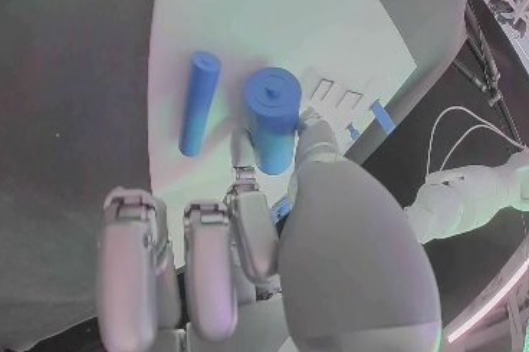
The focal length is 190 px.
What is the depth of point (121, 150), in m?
0.089
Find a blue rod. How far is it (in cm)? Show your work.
Location: (200, 101)
Edge pixels: (188, 156), (208, 53)
Apparent span = √((208 - 188)² + (156 - 53)²) = 105 px
True span ≈ 4.8 cm
Depth = focal length × true span / apparent span = 190 × 4.8 / 105 = 8.7 cm
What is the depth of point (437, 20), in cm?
19.9
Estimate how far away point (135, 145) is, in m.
0.096
